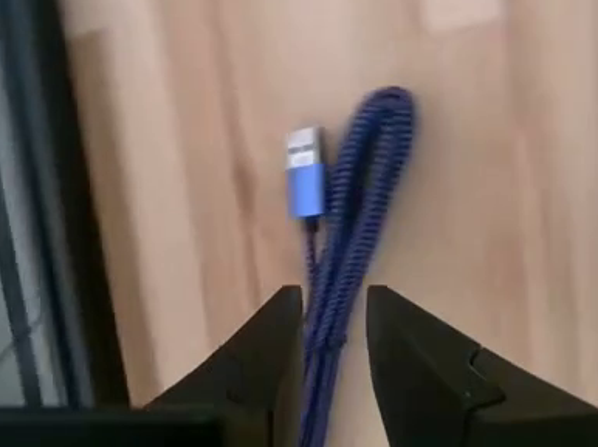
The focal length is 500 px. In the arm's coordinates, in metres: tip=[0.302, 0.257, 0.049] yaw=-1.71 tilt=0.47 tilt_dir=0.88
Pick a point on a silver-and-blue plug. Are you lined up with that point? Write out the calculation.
Silver-and-blue plug: at (304, 187)
Spot straight below the gripper: (392, 266)
Offset right in the picture ≈ -0.026 m
Offset up in the picture ≈ 0.026 m
Picture right, in the arm's axes = (cos(yaw), sin(yaw)) = (cos(-1.71), sin(-1.71)) = (-0.139, -0.990)
Picture up, in the arm's axes = (-sin(yaw), cos(yaw)) = (0.990, -0.139)
Move = offset right * picture right + offset up * picture up = -0.026 * (-0.139, -0.990) + 0.026 * (0.990, -0.139) = (0.029, 0.022) m
New position = tip + move = (0.302, 0.257) + (0.029, 0.022) = (0.331, 0.279) m
Length of the move = sqrt(0.029^2 + 0.022^2) = 0.036 m
Lined up (within 0.02 m)? 0.036 >= 0.02, so no
